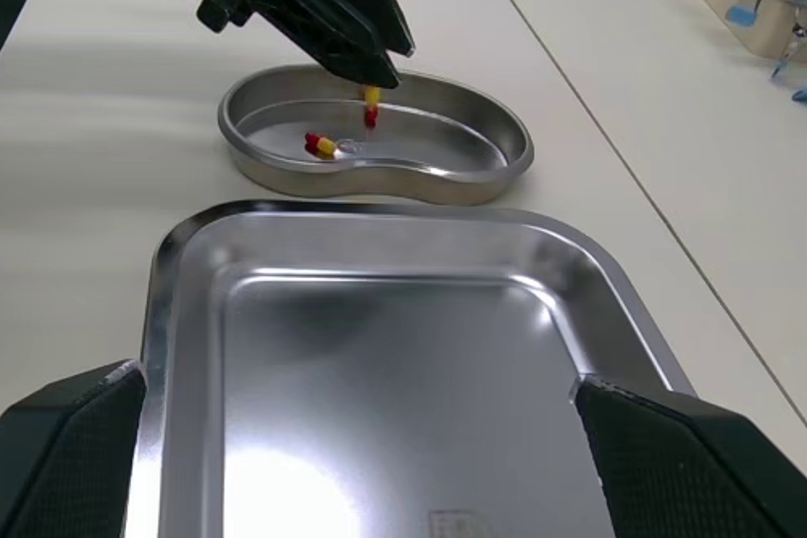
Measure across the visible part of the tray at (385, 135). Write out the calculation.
Actual span ≈ 17.8 cm
Endpoints: (219, 126), (532, 143)
Span in the image = sqrt((532 - 219)^2 + (143 - 126)^2) = 313 px
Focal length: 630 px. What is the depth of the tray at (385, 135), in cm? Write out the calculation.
Depth = focal length * actual span / span in the image = 630 * 17.8 / 313 = 35.8 cm
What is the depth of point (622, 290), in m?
0.276
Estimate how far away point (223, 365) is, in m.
0.262
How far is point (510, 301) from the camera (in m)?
0.305
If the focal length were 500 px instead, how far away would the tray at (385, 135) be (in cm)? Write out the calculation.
Depth = focal length * actual span / span in the image = 500 * 17.8 / 313 = 28.4 cm
